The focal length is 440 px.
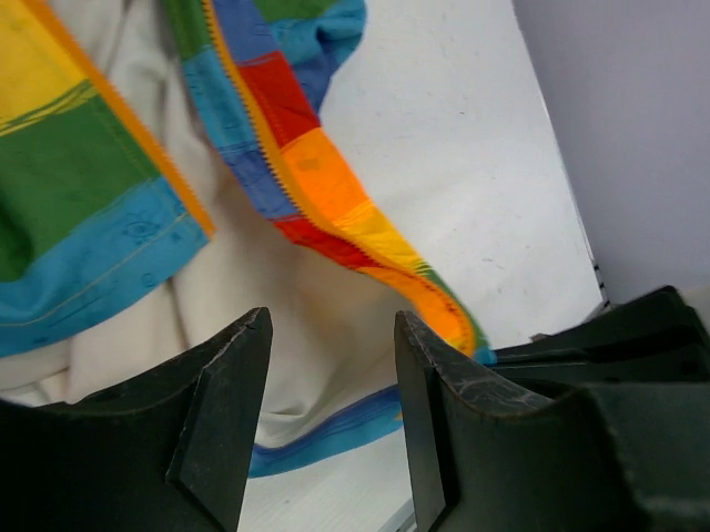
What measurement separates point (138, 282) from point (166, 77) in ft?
0.371

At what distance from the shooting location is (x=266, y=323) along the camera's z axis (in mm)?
149

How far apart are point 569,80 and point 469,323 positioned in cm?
55.4

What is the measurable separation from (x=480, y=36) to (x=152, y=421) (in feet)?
1.885

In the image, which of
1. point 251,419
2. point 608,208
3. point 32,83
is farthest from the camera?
point 608,208

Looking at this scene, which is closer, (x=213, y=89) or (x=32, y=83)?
(x=32, y=83)

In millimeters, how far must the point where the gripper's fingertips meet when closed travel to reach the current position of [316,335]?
170

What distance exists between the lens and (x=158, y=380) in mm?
85

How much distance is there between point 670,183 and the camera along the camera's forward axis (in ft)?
1.891

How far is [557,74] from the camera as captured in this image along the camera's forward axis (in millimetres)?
621

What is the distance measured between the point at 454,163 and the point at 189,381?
0.416m

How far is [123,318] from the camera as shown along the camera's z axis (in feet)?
0.774

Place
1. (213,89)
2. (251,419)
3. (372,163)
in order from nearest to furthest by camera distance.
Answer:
(251,419), (213,89), (372,163)

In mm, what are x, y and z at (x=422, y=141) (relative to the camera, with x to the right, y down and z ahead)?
(74, -126, 424)

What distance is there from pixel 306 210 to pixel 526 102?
1.446ft

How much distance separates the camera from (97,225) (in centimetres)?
21.3

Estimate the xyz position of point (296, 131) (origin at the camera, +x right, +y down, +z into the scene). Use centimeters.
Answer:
(-3.0, -8.4, 26.2)

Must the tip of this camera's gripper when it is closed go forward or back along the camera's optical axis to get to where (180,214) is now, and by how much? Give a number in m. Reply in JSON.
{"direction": "forward", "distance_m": 0.092}

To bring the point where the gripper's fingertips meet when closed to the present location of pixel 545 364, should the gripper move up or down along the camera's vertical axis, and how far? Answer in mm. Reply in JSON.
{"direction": "down", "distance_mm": 33}

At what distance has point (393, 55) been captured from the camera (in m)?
0.414

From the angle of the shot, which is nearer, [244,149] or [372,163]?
[244,149]

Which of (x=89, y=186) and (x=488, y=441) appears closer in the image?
(x=488, y=441)

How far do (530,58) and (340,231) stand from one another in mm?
555

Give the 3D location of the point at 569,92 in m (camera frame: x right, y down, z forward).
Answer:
(0.320, -0.255, 0.619)

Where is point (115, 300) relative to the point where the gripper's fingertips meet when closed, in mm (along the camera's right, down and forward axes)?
(-113, -1, 72)

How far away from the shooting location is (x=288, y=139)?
0.258m

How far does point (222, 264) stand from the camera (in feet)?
0.861
